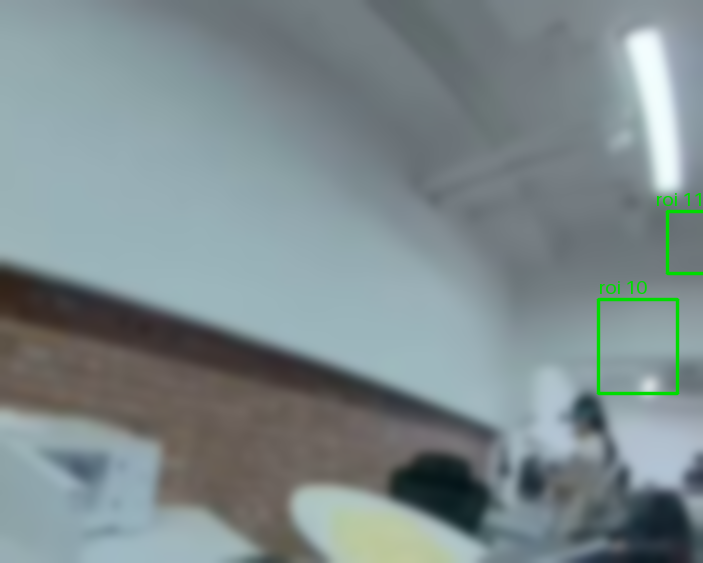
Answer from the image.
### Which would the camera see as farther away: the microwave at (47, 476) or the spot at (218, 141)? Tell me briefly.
My answer is the spot at (218, 141).

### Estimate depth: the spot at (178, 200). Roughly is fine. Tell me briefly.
I'd say 108 centimeters.

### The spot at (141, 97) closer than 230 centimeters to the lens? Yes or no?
Yes.

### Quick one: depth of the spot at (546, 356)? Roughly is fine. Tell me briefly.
Maybe 308 centimeters.

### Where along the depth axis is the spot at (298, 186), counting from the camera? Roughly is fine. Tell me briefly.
153 centimeters, roughly.

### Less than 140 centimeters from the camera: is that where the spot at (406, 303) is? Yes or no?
No.

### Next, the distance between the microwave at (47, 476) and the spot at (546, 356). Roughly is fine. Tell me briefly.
About 364 centimeters, straight-line.

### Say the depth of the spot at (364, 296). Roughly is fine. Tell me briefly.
I'd say 168 centimeters.

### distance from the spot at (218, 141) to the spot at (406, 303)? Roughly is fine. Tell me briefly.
Roughly 126 centimeters in a straight line.

